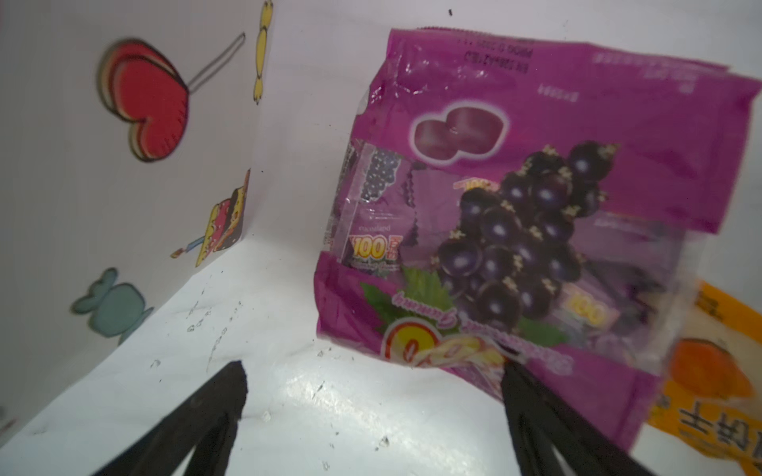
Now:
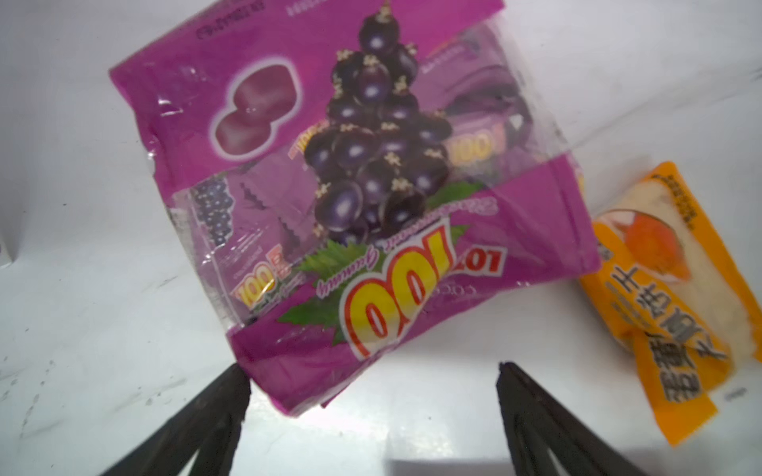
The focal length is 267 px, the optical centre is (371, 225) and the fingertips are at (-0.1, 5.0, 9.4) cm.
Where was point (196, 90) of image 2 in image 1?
[431, 86]
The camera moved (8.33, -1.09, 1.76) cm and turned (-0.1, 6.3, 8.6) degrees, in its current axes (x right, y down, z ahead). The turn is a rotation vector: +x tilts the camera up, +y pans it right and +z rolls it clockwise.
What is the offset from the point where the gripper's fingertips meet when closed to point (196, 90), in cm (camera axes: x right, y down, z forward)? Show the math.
Match in image 1: (431, 86)
Lens distortion: small
With the camera's turn undone = (431, 86) rotated by (0.1, -6.3, -8.6) degrees = (380, 82)
Shift in x = 380 − 196 = 184 px
Pixels from centre = 380 − 371 = 9 px
Depth = (focal length × move right − pixels from centre × move ahead) ÷ shift = (267 × 8.33 − 9 × 1.76) ÷ 184 = (2224.11 − 15.84) ÷ 184 = 2208.27 ÷ 184 = 12.0 cm
Right of the camera ≈ -7.9 cm
Down from the camera ≈ -5.7 cm
Offset = (right, down, depth) − fingertips = (-7.9, -5.7, 12.0) − (-0.1, 5.0, 9.4) = (-7.8, -10.7, 2.6) cm
Between the fingers? no
